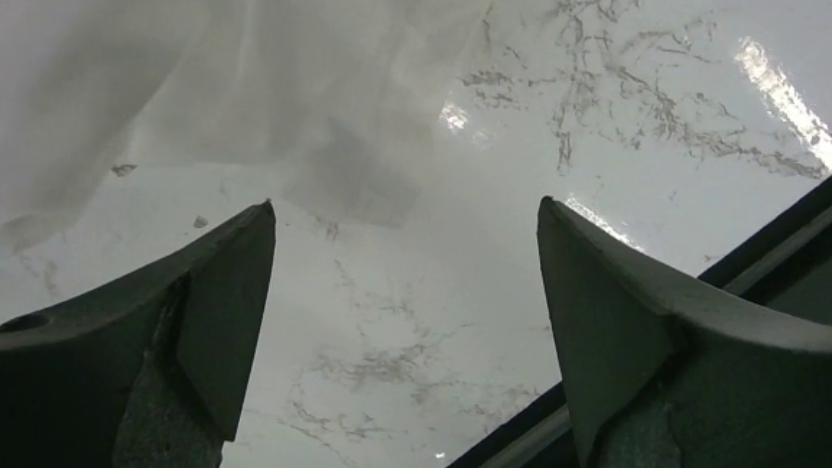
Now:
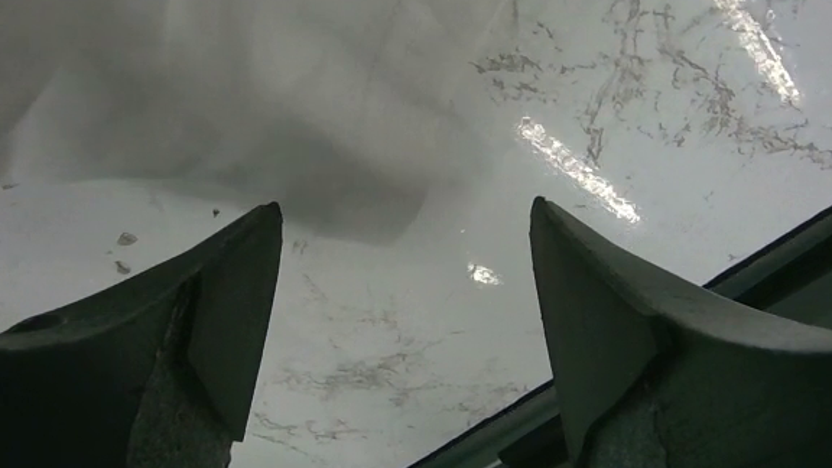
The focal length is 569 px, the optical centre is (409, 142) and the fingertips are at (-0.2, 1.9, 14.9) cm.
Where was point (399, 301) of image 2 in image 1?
[414, 289]
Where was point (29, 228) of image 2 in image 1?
[131, 210]
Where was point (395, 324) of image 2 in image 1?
[412, 313]
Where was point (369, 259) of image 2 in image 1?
[387, 246]
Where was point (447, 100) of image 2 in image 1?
[441, 107]
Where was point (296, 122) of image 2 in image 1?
[328, 121]
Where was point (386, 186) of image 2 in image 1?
[396, 177]
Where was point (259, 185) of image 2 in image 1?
[301, 175]
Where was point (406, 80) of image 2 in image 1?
[409, 90]
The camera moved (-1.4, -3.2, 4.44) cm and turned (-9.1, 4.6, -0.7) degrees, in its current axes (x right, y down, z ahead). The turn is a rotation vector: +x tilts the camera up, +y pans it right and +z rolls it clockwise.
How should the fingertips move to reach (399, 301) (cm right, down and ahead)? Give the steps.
In image 1: (414, 289)
Lens distortion: small
Without the rotation = (414, 289) rotated by (9.1, -4.6, 0.7) degrees = (367, 196)
Parallax in y = 196 - 301 = -105 px
Pixels from centre = 196 - 142 = 54 px
Depth = (focal length × move down - pixels from centre × move ahead) / parallax = (569 × (-3.2) - 54 × 4.44) / (-105) = (-1820.8 - 239.76) / (-105) = -2060.56 / (-105) = 19.6 cm
Right of the camera = (x - centre x) × depth / focal length = (399 - 409) × 19.6 / 569 = -0.3 cm
Down from the camera = (y - centre y) × depth / focal length = (301 - 142) × 19.6 / 569 = 5.5 cm
Offset = (right, down, depth) - fingertips = (-0.3, 5.5, 19.6) - (-0.2, 1.9, 14.9) = (-0.1, 3.6, 4.7) cm
Between the fingers? no
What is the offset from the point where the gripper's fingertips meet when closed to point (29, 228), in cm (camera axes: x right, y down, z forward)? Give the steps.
In image 1: (131, 210)
Lens distortion: small
Without the rotation = (131, 210) rotated by (9.1, -4.6, 0.7) degrees = (74, 116)
Parallax in y = 116 - 228 = -112 px
Pixels from centre = 116 - 142 = -26 px
Depth = (focal length × move down - pixels from centre × move ahead) / parallax = (569 × (-3.2) - (-26) × 4.44) / (-112) = (-1820.8 - (-115.44)) / (-112) = -1705.36 / (-112) = 15.2 cm
Right of the camera ≈ -10.3 cm
Down from the camera ≈ 2.4 cm
Offset = (right, down, depth) - fingertips = (-10.3, 2.4, 15.2) - (-0.2, 1.9, 14.9) = (-10.1, 0.5, 0.3) cm
Between the fingers? no
